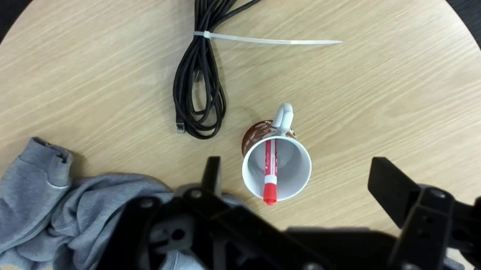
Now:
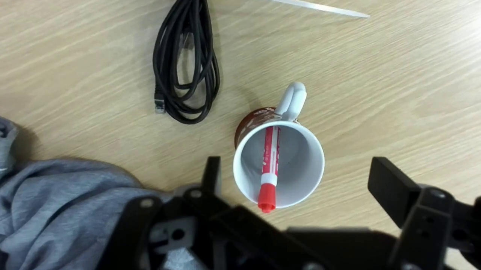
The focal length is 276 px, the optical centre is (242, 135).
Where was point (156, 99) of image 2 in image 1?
[177, 123]
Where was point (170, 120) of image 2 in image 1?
[189, 137]
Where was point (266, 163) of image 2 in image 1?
[268, 167]
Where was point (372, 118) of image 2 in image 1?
[352, 121]
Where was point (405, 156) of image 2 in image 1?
[382, 150]
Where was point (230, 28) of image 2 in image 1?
[230, 61]
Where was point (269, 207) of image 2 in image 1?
[271, 201]
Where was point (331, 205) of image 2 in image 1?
[325, 193]
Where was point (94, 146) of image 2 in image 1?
[131, 162]
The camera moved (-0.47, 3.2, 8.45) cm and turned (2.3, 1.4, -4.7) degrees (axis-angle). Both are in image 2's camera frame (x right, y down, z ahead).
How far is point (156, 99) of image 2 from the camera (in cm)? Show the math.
Match in image 1: (177, 123)
Lens distortion: small
Without the rotation = (177, 123) rotated by (-2.3, -1.4, 4.7) degrees = (171, 128)
Parallax in y = 128 - 99 = 29 px
Pixels from centre = 128 - 135 = -7 px
Depth = (focal length * move down - pixels from centre * move ahead) / parallax = (276 * 3.2 - (-7) * 8.45) / 29 = (883.2 - (-59.15)) / 29 = 942.35 / 29 = 32.5 cm
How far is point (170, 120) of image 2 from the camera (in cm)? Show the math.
Match in image 1: (189, 137)
Lens distortion: small
Without the rotation = (189, 137) rotated by (-2.3, -1.4, 4.7) degrees = (181, 143)
Parallax in y = 143 - 120 = 23 px
Pixels from centre = 143 - 135 = 8 px
Depth = (focal length * move down - pixels from centre * move ahead) / parallax = (276 * 3.2 - 8 * 8.45) / 23 = (883.2 - 67.6) / 23 = 815.6 / 23 = 35.5 cm
